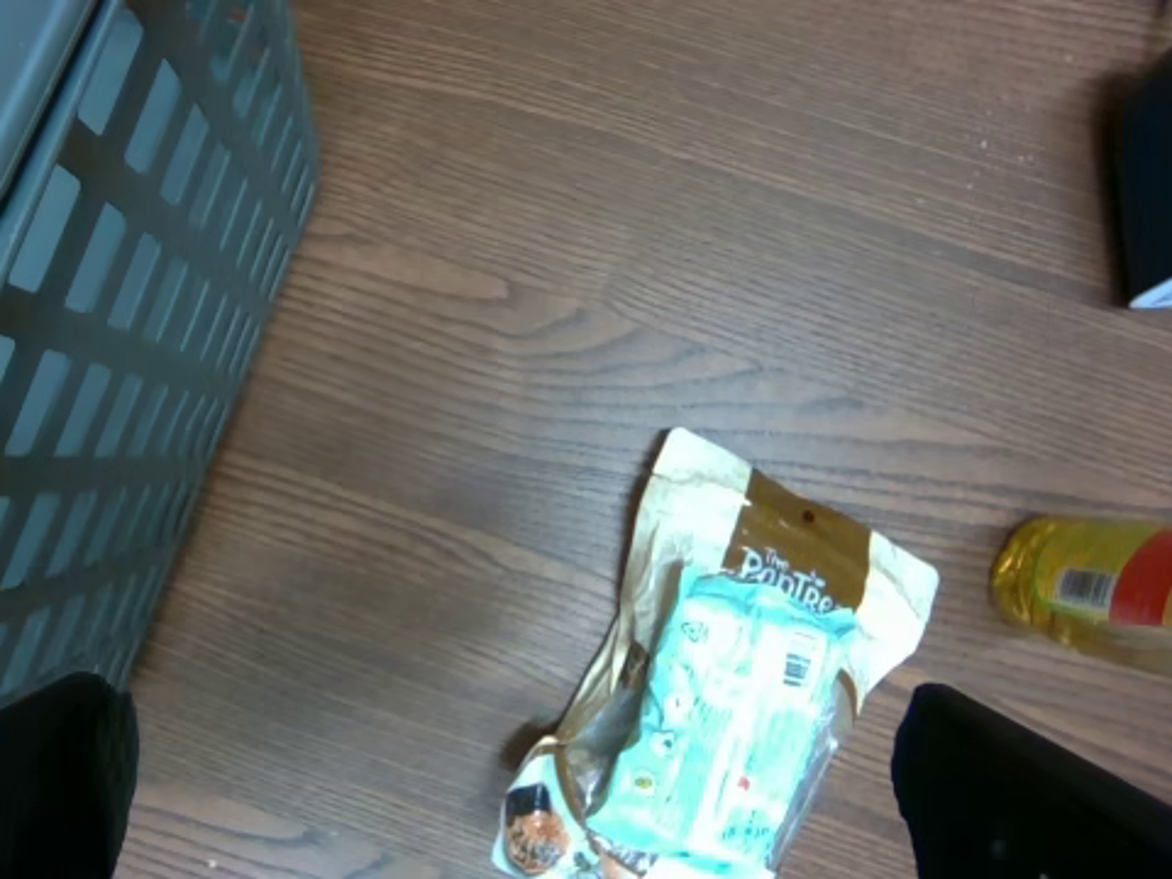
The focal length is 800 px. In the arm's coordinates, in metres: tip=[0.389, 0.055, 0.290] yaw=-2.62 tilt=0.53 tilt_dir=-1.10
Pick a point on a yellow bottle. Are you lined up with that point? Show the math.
Yellow bottle: pixel (1146, 594)
Where the gripper would land: (479, 555)
Offset right in the picture ≈ 0.264 m
Offset up in the picture ≈ -0.009 m
Picture right, in the arm's axes = (cos(yaw), sin(yaw)) = (cos(-2.62), sin(-2.62)) = (-0.867, -0.498)
Picture up, in the arm's axes = (-sin(yaw), cos(yaw)) = (0.498, -0.867)
Move = offset right × picture right + offset up × picture up = 0.264 × (-0.867, -0.498) + (-0.009) × (0.498, -0.867) = (-0.233, -0.124) m
Goal = tip + move = (0.389, 0.055) + (-0.233, -0.124) = (0.156, -0.069) m
Length of the move = √((-0.233)² + (-0.124)²) = 0.264 m
Lined up (within 0.02 m)? 0.264 ≥ 0.02, so no
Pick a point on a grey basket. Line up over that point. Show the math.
Grey basket: pixel (6, 242)
Where the gripper would land: (479, 555)
Offset right in the picture ≈ -0.087 m
Offset up in the picture ≈ 0.072 m
Picture right, in the arm's axes = (cos(yaw), sin(yaw)) = (cos(-2.62), sin(-2.62)) = (-0.867, -0.498)
Picture up, in the arm's axes = (-sin(yaw), cos(yaw)) = (0.498, -0.867)
Move = offset right × picture right + offset up × picture up = -0.087 × (-0.867, -0.498) + 0.072 × (0.498, -0.867) = (0.111, -0.019) m
Goal = tip + move = (0.389, 0.055) + (0.111, -0.019) = (0.500, 0.036) m
Length of the move = √(0.111² + (-0.019)²) = 0.113 m
Lined up before moving (within 0.02 m)? 0.113 ≥ 0.02, so no
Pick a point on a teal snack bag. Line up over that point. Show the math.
Teal snack bag: pixel (777, 599)
Where the gripper would land: (479, 555)
Offset right in the picture ≈ 0.131 m
Offset up in the picture ≈ -0.015 m
Picture right, in the arm's axes = (cos(yaw), sin(yaw)) = (cos(-2.62), sin(-2.62)) = (-0.867, -0.498)
Picture up, in the arm's axes = (-sin(yaw), cos(yaw)) = (0.498, -0.867)
Move = offset right × picture right + offset up × picture up = 0.131 × (-0.867, -0.498) + (-0.015) × (0.498, -0.867) = (-0.121, -0.052) m
Goal = tip + move = (0.389, 0.055) + (-0.121, -0.052) = (0.268, 0.003) m
Length of the move = √((-0.121)² + (-0.052)²) = 0.132 m
Lined up before moving (within 0.02 m)? 0.132 ≥ 0.02, so no
